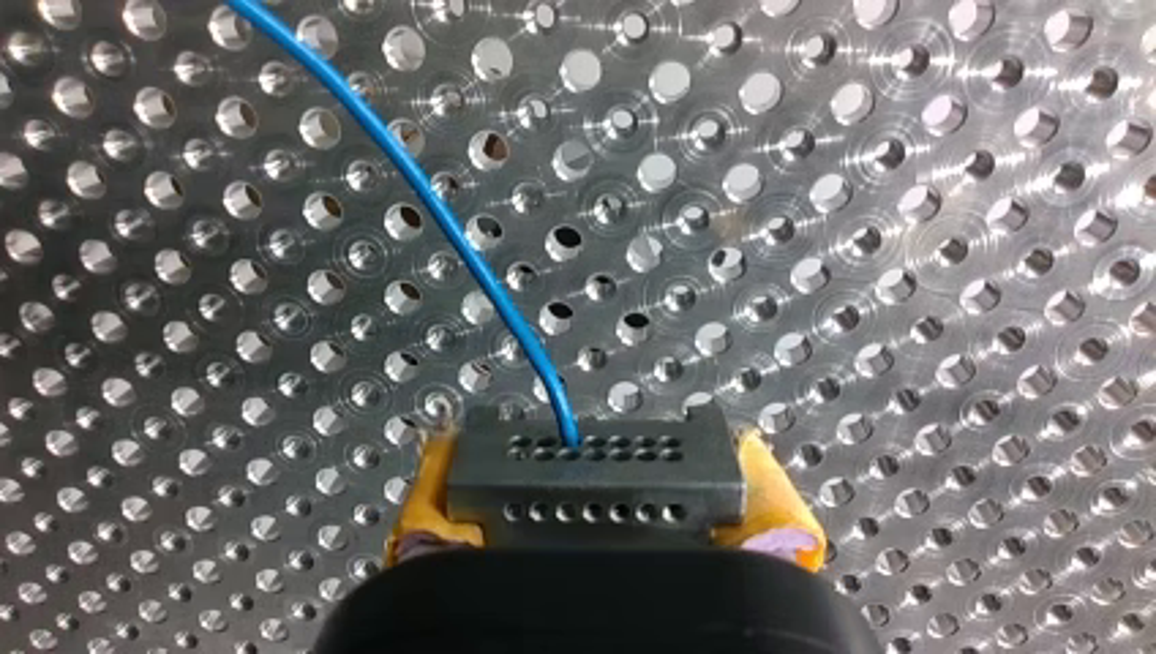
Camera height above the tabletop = 0.192m
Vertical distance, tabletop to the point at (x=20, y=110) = 0.000m
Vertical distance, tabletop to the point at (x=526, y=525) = 0.099m
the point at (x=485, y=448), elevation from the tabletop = 0.090m
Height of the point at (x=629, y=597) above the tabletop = 0.132m
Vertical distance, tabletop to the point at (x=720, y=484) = 0.096m
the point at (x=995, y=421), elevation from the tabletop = 0.000m
